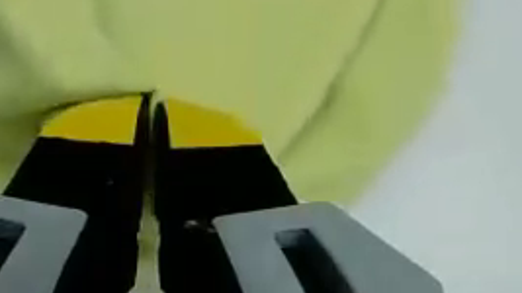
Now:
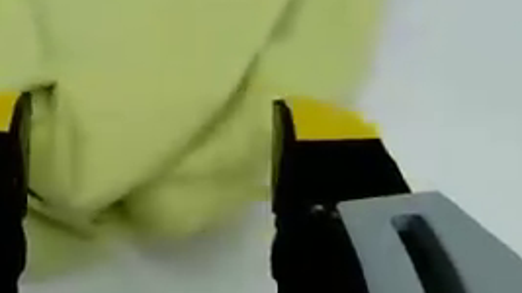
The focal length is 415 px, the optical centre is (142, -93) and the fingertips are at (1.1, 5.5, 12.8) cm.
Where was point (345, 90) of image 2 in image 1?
[419, 109]
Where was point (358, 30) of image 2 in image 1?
[440, 44]
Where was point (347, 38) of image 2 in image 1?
[429, 51]
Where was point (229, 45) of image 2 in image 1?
[311, 46]
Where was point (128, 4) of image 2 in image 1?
out of view
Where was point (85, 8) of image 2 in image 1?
out of view
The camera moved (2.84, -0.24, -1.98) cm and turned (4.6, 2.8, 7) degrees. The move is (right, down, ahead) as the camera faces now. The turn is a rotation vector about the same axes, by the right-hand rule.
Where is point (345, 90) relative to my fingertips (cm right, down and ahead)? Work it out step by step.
Match in image 1: (419, 109)
Lens distortion: too large to triangulate
Estimated depth ≈ 13.6 cm
Right of the camera ≈ 7.8 cm
Down from the camera ≈ 7.1 cm
Offset = (right, down, depth) - fingertips = (7.8, 7.1, 13.6) - (1.1, 5.5, 12.8) = (6.7, 1.6, 0.8) cm
Between the fingers? no
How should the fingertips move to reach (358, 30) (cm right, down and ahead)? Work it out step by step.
Match in image 1: (440, 44)
Lens distortion: too large to triangulate
Estimated depth ≈ 15.2 cm
Right of the camera ≈ 9.1 cm
Down from the camera ≈ 5.2 cm
Offset = (right, down, depth) - fingertips = (9.1, 5.2, 15.2) - (1.1, 5.5, 12.8) = (8.0, -0.3, 2.4) cm
Between the fingers? no
